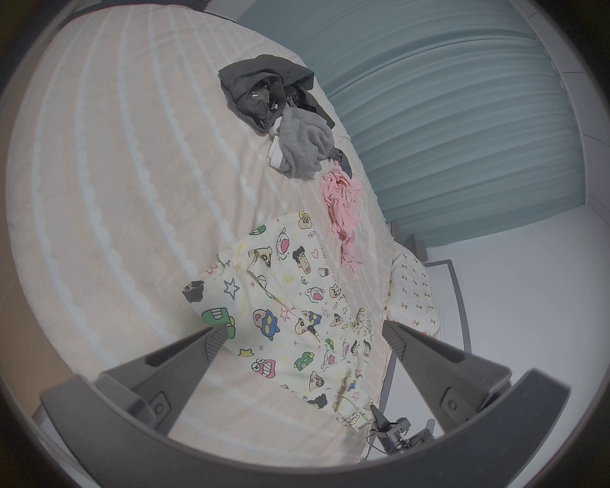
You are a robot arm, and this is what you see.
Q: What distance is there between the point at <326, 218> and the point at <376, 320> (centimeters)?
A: 49.2
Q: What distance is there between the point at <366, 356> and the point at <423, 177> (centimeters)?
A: 143.4
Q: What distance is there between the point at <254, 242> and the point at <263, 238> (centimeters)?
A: 1.9
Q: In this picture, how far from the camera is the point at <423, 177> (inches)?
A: 45.8
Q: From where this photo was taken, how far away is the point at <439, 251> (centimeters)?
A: 130.3
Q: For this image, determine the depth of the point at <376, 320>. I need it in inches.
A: 25.0
